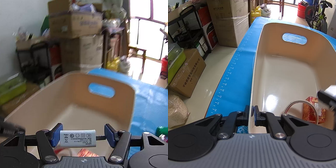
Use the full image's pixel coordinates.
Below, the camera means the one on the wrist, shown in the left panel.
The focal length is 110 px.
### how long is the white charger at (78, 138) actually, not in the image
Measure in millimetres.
About 40 mm, I think.

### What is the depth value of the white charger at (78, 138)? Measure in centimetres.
11.7 cm, roughly.

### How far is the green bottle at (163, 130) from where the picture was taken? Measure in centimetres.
The camera is 25.7 cm from the green bottle at (163, 130).

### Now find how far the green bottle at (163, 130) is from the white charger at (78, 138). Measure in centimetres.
My estimate is 28.0 cm.

